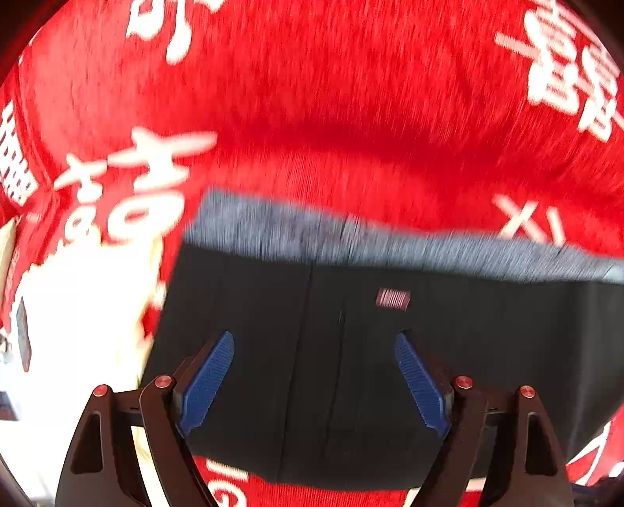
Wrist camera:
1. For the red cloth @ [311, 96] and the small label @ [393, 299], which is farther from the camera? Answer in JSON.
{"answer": "red cloth"}
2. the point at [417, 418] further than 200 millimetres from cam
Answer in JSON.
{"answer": false}
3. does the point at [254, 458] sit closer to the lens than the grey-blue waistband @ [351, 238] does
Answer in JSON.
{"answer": true}
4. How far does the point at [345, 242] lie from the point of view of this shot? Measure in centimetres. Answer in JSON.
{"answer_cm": 16}
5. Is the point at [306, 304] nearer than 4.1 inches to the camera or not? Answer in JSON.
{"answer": false}
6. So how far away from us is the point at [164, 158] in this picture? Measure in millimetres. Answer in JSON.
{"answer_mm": 276}
